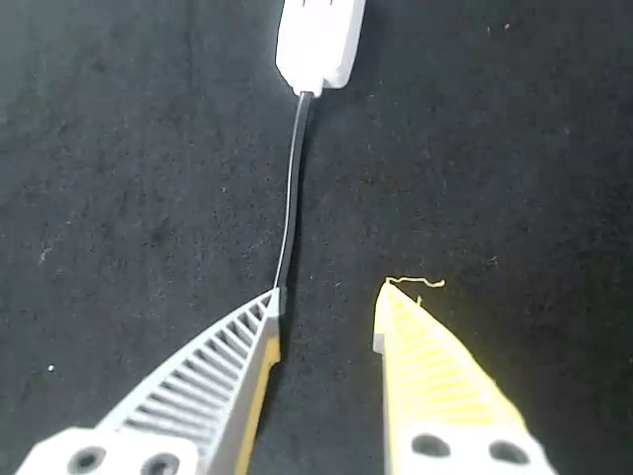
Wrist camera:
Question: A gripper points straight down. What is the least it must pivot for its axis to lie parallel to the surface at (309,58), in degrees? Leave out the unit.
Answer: 69

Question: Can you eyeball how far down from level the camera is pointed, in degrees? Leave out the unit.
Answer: 68

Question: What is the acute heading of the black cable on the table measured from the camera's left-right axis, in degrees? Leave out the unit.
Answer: 81

